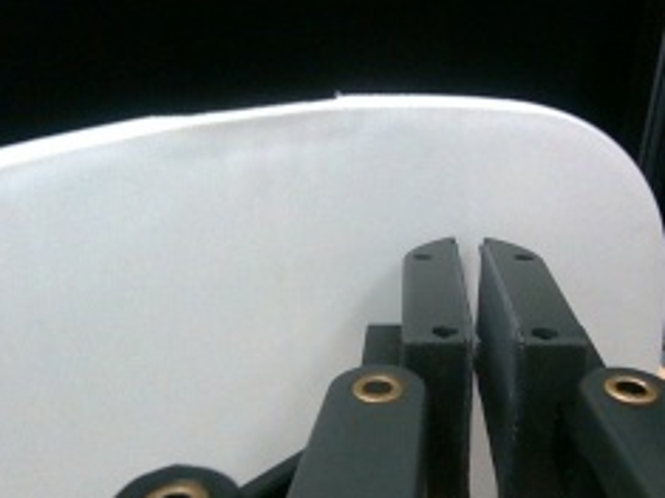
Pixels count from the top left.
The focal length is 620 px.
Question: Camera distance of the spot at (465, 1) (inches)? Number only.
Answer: 48.4

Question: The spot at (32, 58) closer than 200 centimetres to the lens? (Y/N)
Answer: Y

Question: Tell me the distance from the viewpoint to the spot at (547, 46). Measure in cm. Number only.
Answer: 133.1

